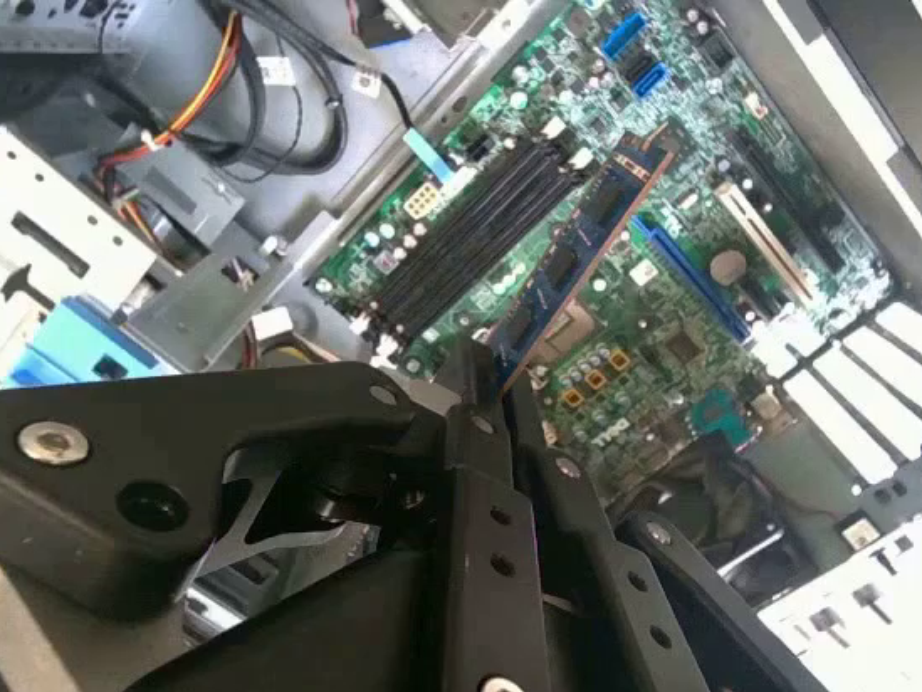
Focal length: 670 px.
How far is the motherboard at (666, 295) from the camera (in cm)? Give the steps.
Actual span ≈ 25.6 cm
Edge pixels: (470, 115), (787, 406)
Span in pixels = √((787 − 470)² + (406 − 115)²) = 430 px
Distance from the camera = focal length × actual span ÷ span in pixels = 670 × 25.6 ÷ 430 = 39.9 cm
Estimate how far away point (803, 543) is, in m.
0.311
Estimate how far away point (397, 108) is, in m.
0.356
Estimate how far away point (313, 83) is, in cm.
34.9
